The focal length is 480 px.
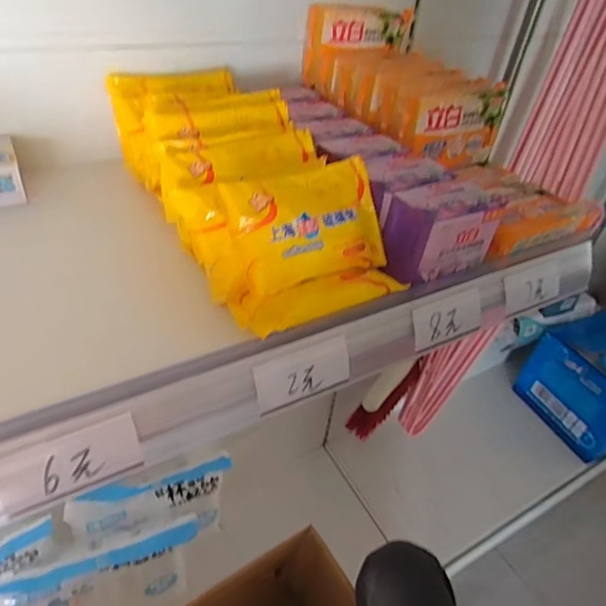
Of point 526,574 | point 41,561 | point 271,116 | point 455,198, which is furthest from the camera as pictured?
point 526,574

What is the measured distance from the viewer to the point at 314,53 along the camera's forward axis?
0.511m

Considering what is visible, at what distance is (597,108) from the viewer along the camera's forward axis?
843 millimetres

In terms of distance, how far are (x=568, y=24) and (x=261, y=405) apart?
0.753 m

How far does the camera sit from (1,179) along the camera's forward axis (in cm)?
39.5

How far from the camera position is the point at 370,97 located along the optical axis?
18.05 inches

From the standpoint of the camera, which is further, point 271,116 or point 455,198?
point 271,116

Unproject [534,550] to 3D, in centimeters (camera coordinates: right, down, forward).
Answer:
(58.0, 62.1, 119.9)

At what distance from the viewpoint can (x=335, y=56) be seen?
48.7cm

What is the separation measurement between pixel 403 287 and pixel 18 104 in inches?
14.68

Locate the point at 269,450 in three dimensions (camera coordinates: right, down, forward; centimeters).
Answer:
(-8.5, 37.4, 121.2)

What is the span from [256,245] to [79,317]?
25.6 centimetres

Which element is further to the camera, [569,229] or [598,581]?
[598,581]

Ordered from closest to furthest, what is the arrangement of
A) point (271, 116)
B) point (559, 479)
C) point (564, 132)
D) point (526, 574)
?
1. point (271, 116)
2. point (564, 132)
3. point (526, 574)
4. point (559, 479)

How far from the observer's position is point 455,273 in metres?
0.363

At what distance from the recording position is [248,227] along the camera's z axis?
0.949ft

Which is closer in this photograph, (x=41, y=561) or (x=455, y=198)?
(x=455, y=198)

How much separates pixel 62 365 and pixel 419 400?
83.8 centimetres

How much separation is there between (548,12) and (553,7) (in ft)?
0.046

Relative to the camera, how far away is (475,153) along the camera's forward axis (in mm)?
484

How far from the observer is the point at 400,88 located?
0.437 m

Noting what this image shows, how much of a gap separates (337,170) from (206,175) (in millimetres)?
91

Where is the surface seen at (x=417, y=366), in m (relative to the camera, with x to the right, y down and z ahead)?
(0.251, 0.138, 1.044)
